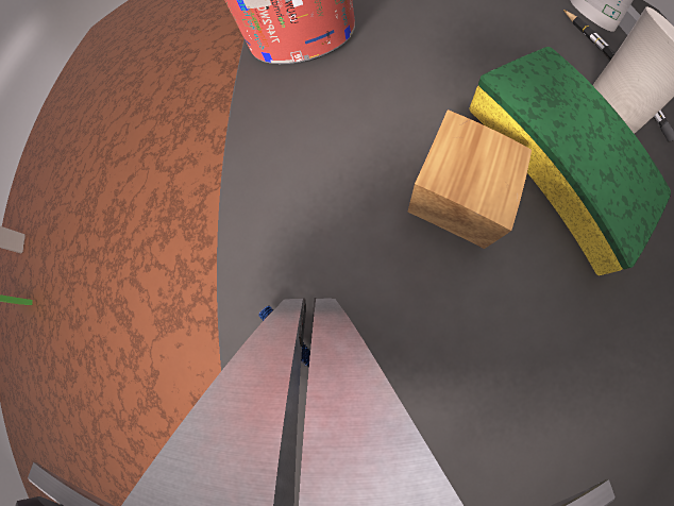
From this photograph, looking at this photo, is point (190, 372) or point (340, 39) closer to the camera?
point (340, 39)

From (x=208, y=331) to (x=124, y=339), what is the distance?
54.3cm

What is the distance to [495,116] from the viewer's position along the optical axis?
0.098m

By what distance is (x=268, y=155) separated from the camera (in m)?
0.123

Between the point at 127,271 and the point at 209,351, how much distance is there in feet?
2.083

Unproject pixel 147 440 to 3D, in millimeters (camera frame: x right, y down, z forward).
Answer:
(-928, 916, 964)

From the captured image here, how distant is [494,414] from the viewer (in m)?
0.087

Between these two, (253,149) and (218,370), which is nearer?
(253,149)

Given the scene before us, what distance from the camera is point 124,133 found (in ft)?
4.564

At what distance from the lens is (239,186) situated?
0.400ft

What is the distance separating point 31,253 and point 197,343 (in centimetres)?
205.3

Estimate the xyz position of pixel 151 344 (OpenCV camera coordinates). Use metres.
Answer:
(-0.839, 0.415, 1.056)

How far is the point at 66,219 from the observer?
1.350m

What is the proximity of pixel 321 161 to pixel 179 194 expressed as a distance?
132.4 cm

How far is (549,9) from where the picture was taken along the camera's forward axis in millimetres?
126

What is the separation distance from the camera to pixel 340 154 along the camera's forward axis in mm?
118

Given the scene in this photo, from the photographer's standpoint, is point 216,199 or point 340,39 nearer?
point 340,39
